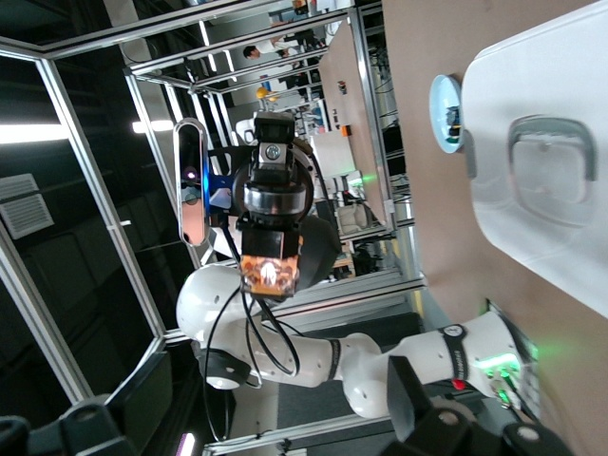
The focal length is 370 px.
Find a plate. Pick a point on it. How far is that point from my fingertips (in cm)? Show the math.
Where the fingertips would meet: pixel (282, 363), depth ≈ 16.4 cm
Plate: pixel (444, 97), depth ≈ 86.2 cm
Forward = object depth − fingertip depth = 86.2 − 16.4 = 69.8 cm
Right of the fingertips ≈ 33.5 cm
Down from the fingertips ≈ -37.2 cm
Straight-line distance = √(forward² + right² + down²) = √(69.8² + 33.5² + (-37.2)²) = 85.9 cm
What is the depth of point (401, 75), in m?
1.202
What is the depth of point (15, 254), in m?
0.946
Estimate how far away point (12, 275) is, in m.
0.929
